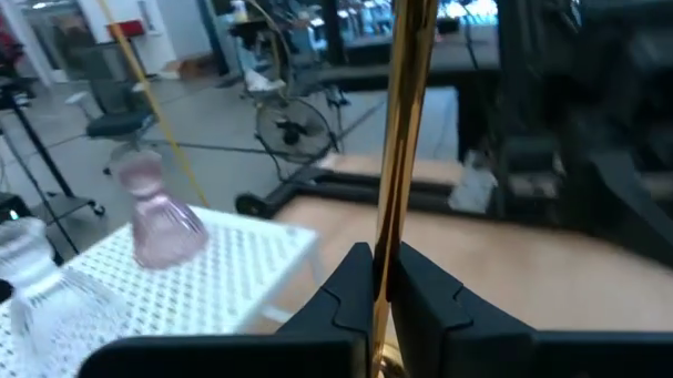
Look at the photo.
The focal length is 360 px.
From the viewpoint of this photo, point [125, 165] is 1.0 ft away.
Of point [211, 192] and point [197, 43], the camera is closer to point [211, 192].
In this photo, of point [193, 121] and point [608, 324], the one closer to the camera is point [608, 324].
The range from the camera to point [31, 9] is 14.8 ft.
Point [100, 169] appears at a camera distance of 11.0 ft.
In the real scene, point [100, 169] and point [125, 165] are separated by 12.0 ft, point to point.
